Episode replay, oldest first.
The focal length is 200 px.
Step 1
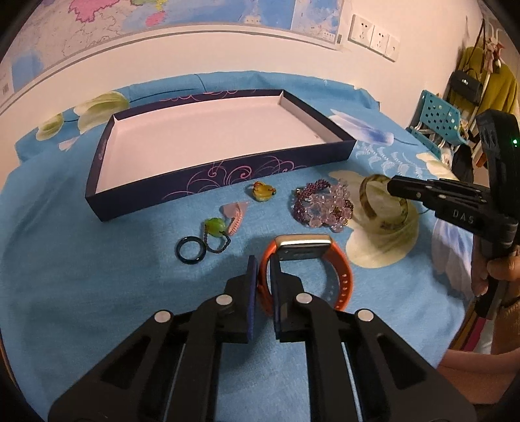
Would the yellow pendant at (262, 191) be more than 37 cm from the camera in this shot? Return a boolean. False
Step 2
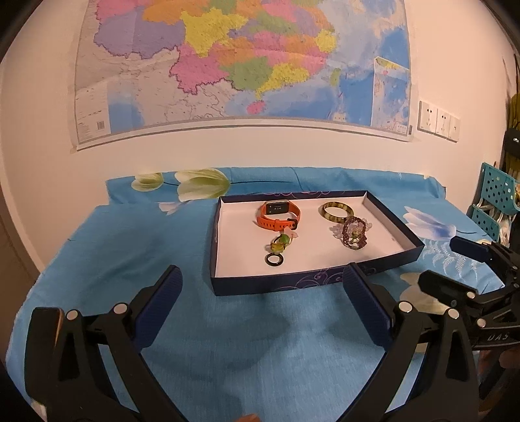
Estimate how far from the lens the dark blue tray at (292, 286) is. The depth is 20.7 cm.
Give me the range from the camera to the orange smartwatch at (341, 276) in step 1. Roughly 13.4 cm from the viewpoint.
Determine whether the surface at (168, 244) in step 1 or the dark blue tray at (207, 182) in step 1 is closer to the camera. It looks like the surface at (168, 244) in step 1 is nearer.
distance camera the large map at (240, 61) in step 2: Roughly 32.3 cm.
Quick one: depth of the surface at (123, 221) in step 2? Looks like 31.3 cm.
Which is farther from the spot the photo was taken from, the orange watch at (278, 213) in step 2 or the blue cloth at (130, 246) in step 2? It's the orange watch.
